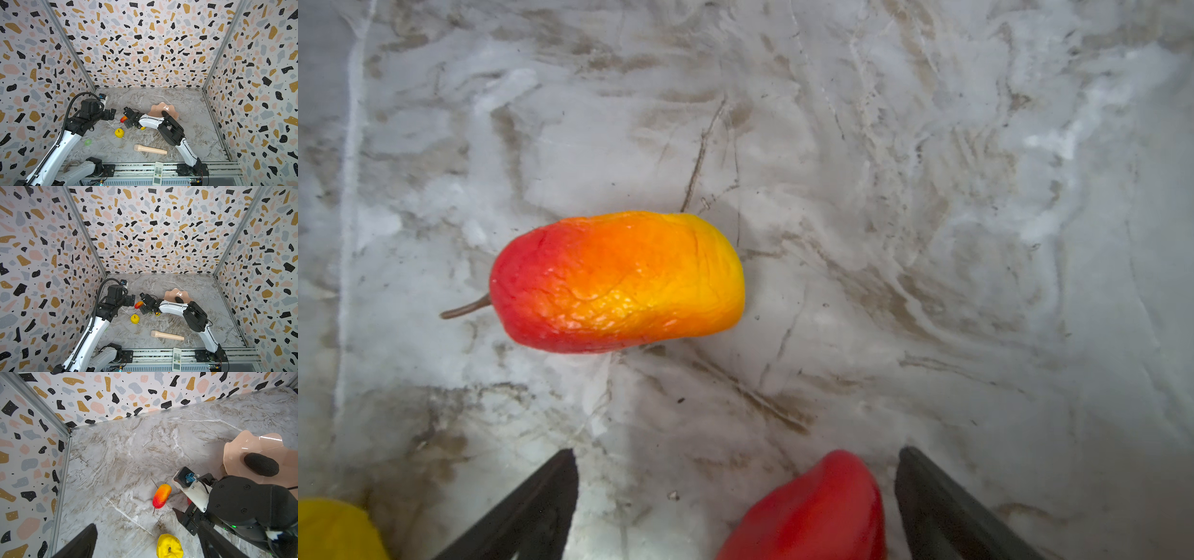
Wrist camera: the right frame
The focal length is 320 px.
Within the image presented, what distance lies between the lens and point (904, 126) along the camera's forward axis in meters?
0.155

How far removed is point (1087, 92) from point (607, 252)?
241 mm

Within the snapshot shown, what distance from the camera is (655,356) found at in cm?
12.6

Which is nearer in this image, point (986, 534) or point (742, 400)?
point (986, 534)

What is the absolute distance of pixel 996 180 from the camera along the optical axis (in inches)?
6.08

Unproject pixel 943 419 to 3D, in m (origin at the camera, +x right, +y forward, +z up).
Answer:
(0.079, 0.133, -0.052)

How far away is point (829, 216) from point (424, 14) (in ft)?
0.664

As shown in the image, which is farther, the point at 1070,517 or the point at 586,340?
the point at 1070,517

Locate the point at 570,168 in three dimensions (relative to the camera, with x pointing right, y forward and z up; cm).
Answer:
(-7.6, 13.6, 4.5)

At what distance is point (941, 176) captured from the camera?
15.2cm

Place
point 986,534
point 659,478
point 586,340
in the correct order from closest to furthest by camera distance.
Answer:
point 986,534
point 586,340
point 659,478

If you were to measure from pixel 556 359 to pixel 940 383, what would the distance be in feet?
0.500

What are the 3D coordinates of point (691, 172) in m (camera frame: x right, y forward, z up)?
(-0.024, 0.141, 0.044)

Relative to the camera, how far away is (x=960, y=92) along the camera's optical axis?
161 mm

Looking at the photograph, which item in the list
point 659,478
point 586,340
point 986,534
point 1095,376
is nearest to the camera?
point 986,534

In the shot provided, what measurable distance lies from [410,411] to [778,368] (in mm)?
136

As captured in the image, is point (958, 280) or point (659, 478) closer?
point (659, 478)

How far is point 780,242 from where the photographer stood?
0.139m

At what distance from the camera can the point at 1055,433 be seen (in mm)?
136

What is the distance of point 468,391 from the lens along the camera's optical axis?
11.8cm

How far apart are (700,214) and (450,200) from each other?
0.102 m

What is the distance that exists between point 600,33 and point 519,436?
6.52 inches

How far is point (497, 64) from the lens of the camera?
141 mm
